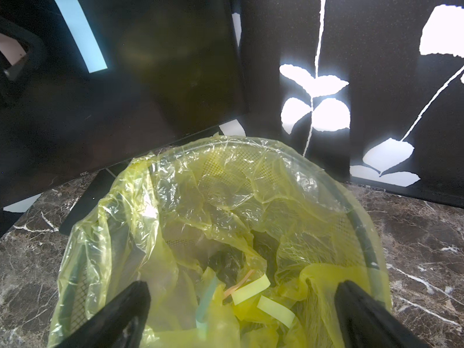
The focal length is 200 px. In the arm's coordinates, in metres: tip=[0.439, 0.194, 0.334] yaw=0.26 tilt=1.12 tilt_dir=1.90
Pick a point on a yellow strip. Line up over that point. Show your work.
Yellow strip: at (276, 309)
Going straight down, the gripper lands at: (264, 324)
Gap right in the picture ~ 0.020 m
Gap up in the picture ~ 0.017 m
Picture right, in the arm's axes = (cos(yaw), sin(yaw)) = (cos(0.26), sin(0.26)) = (0.966, 0.257)
Picture up, in the arm's axes = (-sin(yaw), cos(yaw)) = (-0.257, 0.966)
Move = gap right * picture right + gap up * picture up = 0.020 * (0.966, 0.257) + 0.017 * (-0.257, 0.966) = (0.015, 0.022) m
Goal = tip + move = (0.439, 0.194) + (0.015, 0.022) = (0.454, 0.216) m
Length of the move = sqrt(0.015**2 + 0.022**2) = 0.027 m
Lined up to begin with (within 0.02 m)? 0.027 >= 0.02, so no
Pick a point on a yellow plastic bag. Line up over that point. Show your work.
Yellow plastic bag: at (218, 210)
Going straight down, the gripper lands at: (264, 324)
Gap right in the picture ~ -0.054 m
Gap up in the picture ~ 0.123 m
Picture right, in the arm's axes = (cos(yaw), sin(yaw)) = (cos(0.26), sin(0.26)) = (0.966, 0.257)
Picture up, in the arm's axes = (-sin(yaw), cos(yaw)) = (-0.257, 0.966)
Move = gap right * picture right + gap up * picture up = -0.054 * (0.966, 0.257) + 0.123 * (-0.257, 0.966) = (-0.084, 0.105) m
Goal = tip + move = (0.439, 0.194) + (-0.084, 0.105) = (0.355, 0.299) m
Length of the move = sqrt((-0.084)**2 + 0.105**2) = 0.134 m
Lined up to begin with (within 0.02 m)? 0.134 >= 0.02, so no
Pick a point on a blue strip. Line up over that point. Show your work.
Blue strip: at (77, 18)
Going straight down, the gripper lands at: (264, 324)
Gap right in the picture ~ -0.158 m
Gap up in the picture ~ 0.219 m
Picture right, in the arm's axes = (cos(yaw), sin(yaw)) = (cos(0.26), sin(0.26)) = (0.966, 0.257)
Picture up, in the arm's axes = (-sin(yaw), cos(yaw)) = (-0.257, 0.966)
Move = gap right * picture right + gap up * picture up = -0.158 * (0.966, 0.257) + 0.219 * (-0.257, 0.966) = (-0.209, 0.171) m
Goal = tip + move = (0.439, 0.194) + (-0.209, 0.171) = (0.230, 0.365) m
Length of the move = sqrt((-0.209)**2 + 0.171**2) = 0.270 m
Lined up to begin with (within 0.02 m)? 0.270 >= 0.02, so no
